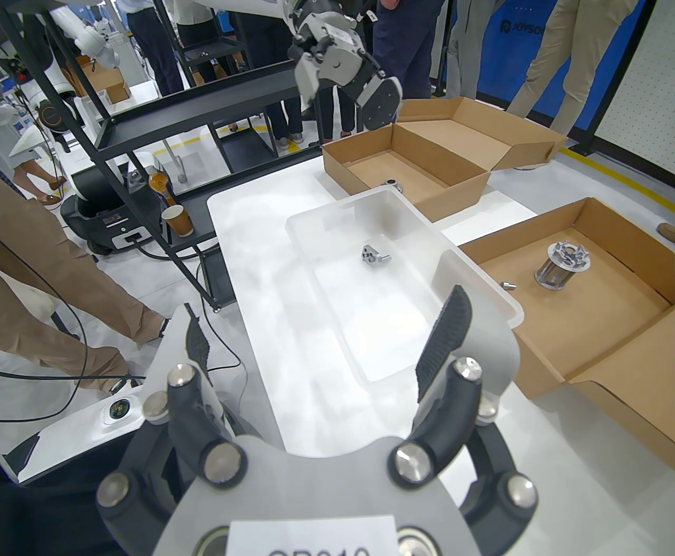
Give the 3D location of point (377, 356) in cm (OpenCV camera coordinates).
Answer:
(6.0, 11.5, 35.0)

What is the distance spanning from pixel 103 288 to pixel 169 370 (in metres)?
1.11

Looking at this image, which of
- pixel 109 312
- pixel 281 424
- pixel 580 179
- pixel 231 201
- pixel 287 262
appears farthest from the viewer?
pixel 580 179

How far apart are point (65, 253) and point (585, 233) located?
52.55 inches

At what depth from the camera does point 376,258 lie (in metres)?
0.44

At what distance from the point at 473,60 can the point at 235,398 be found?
7.469 ft

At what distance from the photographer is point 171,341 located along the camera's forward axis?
90 mm

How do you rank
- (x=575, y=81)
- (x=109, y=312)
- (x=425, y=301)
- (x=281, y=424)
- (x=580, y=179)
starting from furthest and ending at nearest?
(x=580, y=179)
(x=575, y=81)
(x=109, y=312)
(x=425, y=301)
(x=281, y=424)

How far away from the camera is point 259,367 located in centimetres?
35.9

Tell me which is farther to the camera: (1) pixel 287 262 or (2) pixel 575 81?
(2) pixel 575 81

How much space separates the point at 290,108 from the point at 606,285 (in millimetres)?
2216

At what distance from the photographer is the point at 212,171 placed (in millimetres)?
2053

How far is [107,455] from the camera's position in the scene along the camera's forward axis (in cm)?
55.2

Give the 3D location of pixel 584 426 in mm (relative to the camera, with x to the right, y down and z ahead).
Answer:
(292, 177, 271)

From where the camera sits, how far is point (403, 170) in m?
0.64

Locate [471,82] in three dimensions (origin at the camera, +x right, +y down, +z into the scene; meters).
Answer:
(0.919, -1.273, 1.597)

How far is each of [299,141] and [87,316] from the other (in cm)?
191.5

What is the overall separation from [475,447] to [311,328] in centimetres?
32.2

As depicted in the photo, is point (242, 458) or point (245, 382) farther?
point (245, 382)

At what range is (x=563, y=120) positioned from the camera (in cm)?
138.9

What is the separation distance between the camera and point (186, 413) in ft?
0.22

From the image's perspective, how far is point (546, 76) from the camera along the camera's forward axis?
1281 millimetres
